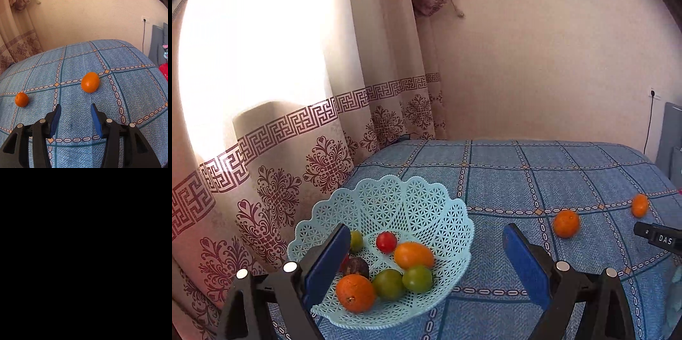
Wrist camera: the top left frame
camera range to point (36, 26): 667 mm
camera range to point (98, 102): 144 mm
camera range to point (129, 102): 128 mm
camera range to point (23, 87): 202 mm
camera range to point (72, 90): 173 mm
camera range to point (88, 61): 232 mm
